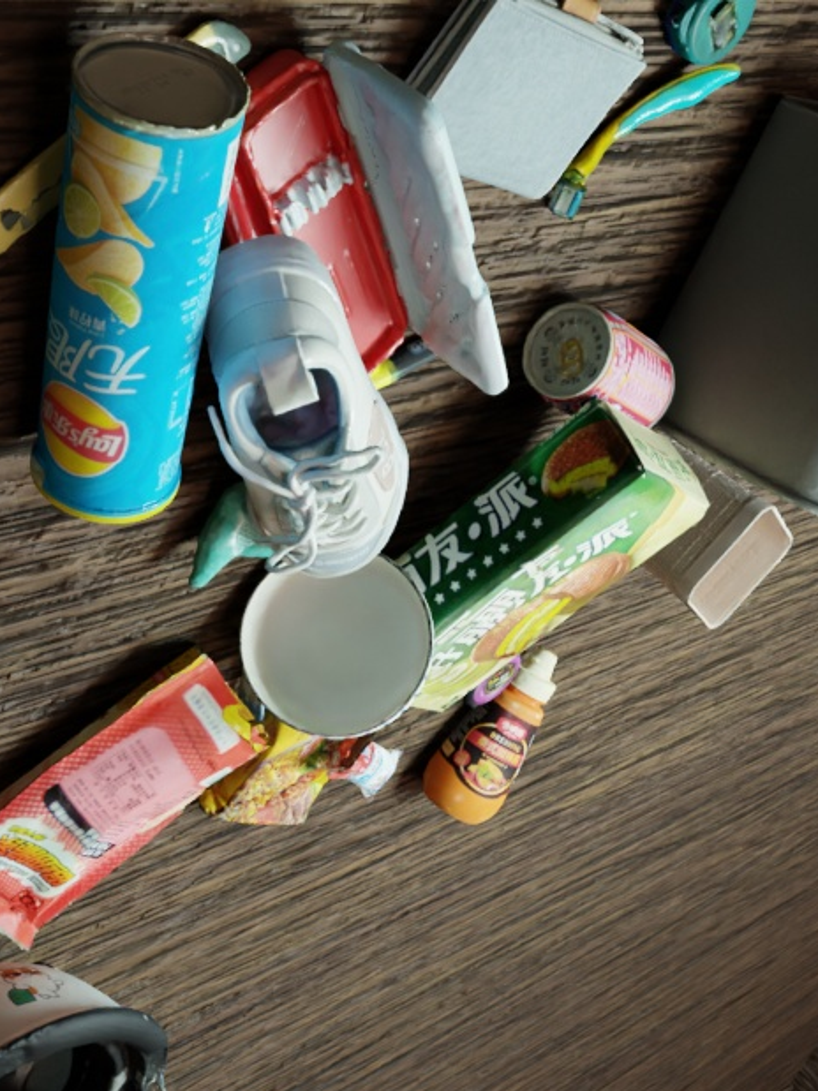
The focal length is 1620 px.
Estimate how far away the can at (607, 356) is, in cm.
100.8
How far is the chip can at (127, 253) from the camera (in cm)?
69.6
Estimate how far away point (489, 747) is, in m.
1.236
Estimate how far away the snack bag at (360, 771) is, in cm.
110.1
